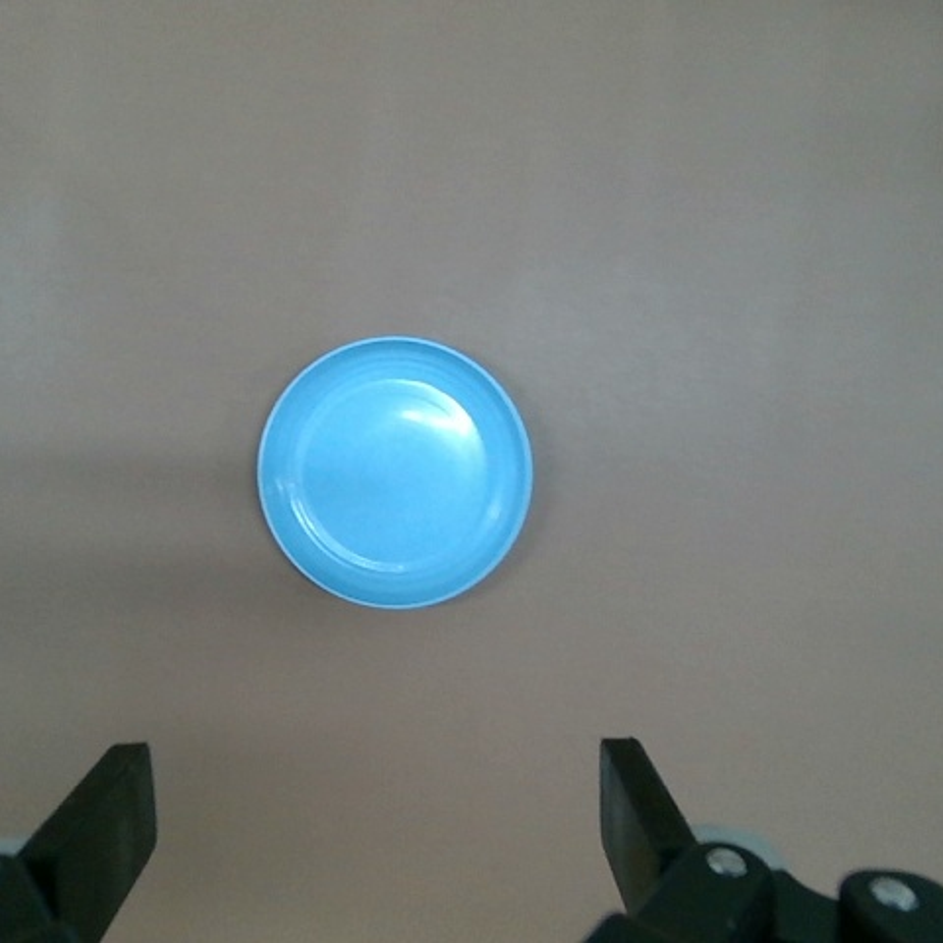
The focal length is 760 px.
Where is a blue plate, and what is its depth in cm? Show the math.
Location: (395, 462)
Opposite edges: (258, 473), (531, 473)
Span in the image = 531 - 258 = 273 px
True span ~ 19.7 cm
Distance = focal length * true span / span in the image = 760 * 19.7 / 273 = 54.8 cm
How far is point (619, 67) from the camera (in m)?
0.543
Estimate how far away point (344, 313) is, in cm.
56.3
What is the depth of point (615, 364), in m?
0.562
